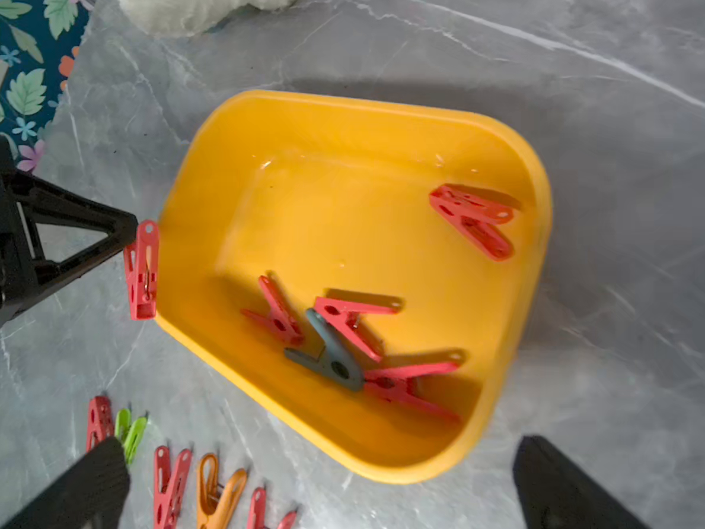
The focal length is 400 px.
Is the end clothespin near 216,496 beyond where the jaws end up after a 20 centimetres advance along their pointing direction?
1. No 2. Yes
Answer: 1
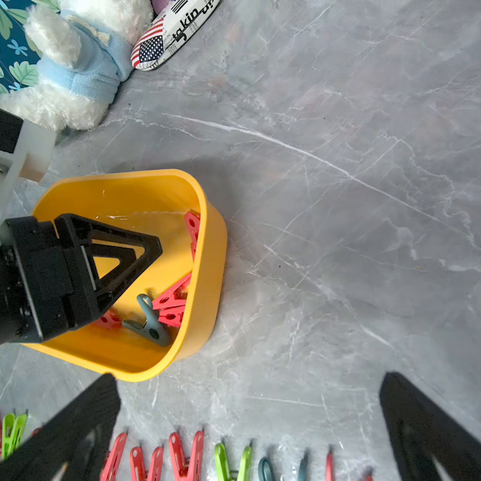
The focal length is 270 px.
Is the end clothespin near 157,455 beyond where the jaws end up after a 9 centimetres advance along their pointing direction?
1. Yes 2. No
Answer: 2
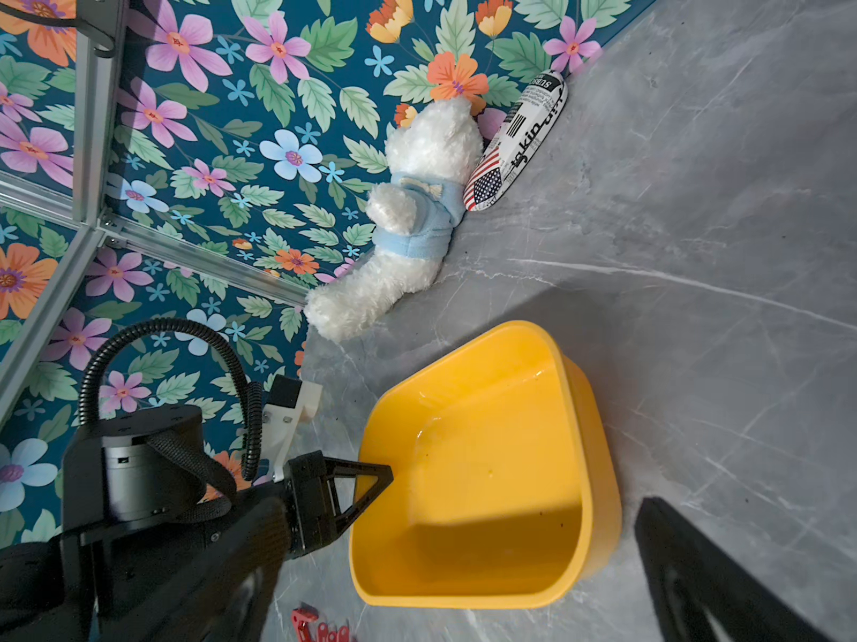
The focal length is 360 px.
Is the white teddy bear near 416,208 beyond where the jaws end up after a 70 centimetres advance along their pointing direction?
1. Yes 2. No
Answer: 2
